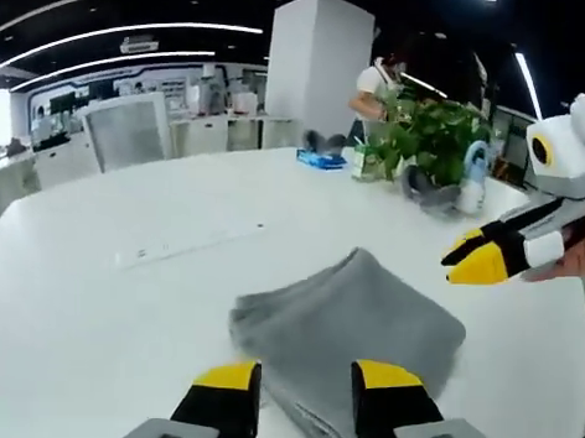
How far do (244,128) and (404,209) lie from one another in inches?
155.33

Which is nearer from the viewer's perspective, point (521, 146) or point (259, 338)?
point (259, 338)

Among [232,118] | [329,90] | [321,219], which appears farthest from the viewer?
[329,90]

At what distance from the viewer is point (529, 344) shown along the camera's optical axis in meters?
0.21

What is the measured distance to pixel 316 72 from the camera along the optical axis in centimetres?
299.6

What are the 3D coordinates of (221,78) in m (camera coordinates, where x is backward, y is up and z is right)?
(-5.840, 3.590, -1.866)

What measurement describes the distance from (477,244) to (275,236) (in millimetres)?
300

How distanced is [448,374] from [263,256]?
0.28 meters

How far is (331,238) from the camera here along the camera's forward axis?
431 mm

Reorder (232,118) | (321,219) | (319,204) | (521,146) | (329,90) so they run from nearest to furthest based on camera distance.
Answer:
(321,219) → (319,204) → (232,118) → (329,90) → (521,146)

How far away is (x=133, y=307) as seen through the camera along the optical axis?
0.25 m

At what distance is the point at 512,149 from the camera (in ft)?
15.59

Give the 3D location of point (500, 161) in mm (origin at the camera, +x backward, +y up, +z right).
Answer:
(-5191, 1688, 5362)

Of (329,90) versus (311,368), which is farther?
(329,90)

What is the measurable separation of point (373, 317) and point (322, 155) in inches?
27.50

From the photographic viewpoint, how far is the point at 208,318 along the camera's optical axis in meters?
0.25

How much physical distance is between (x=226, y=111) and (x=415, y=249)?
3138 mm

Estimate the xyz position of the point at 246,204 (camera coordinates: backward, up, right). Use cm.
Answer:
(-52.9, 3.0, -9.5)

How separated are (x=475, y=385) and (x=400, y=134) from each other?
0.64m

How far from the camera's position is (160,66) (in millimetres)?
5049

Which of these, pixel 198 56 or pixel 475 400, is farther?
pixel 198 56

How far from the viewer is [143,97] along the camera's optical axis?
77.9 cm

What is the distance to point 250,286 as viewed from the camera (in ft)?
1.00
